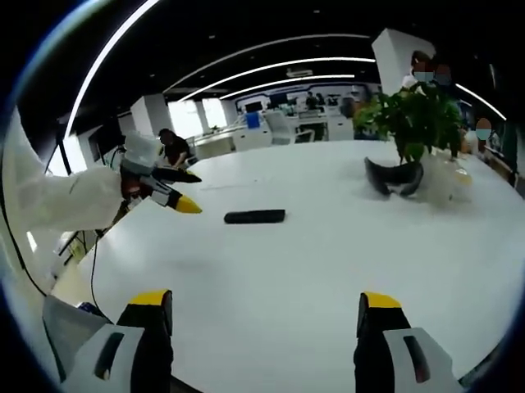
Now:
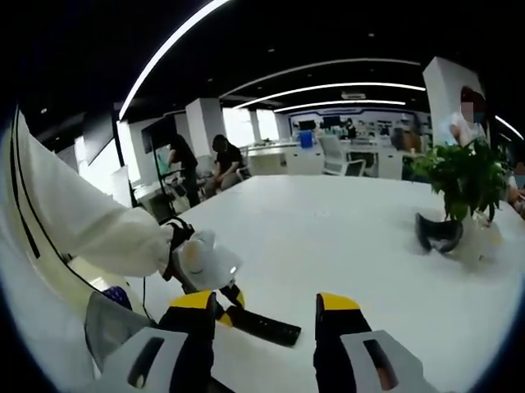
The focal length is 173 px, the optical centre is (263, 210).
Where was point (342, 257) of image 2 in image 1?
[289, 215]
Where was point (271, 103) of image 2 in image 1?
[216, 91]
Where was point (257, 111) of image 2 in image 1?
[202, 101]
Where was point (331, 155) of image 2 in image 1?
[278, 130]
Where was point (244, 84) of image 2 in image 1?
[187, 75]
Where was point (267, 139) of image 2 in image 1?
[215, 127]
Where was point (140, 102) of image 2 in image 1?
[86, 111]
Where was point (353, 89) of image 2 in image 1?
[298, 67]
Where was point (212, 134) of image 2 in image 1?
[157, 130]
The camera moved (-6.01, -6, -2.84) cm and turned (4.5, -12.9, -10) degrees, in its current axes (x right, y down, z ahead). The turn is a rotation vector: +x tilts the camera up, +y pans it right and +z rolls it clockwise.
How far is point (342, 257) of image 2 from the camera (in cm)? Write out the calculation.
Same point in image 1: (289, 215)
Lens distortion: too large to triangulate
Depth ≈ 39.6 cm
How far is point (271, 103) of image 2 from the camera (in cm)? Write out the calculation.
Same point in image 1: (216, 91)
Lens distortion: too large to triangulate
Depth ≈ 469.7 cm
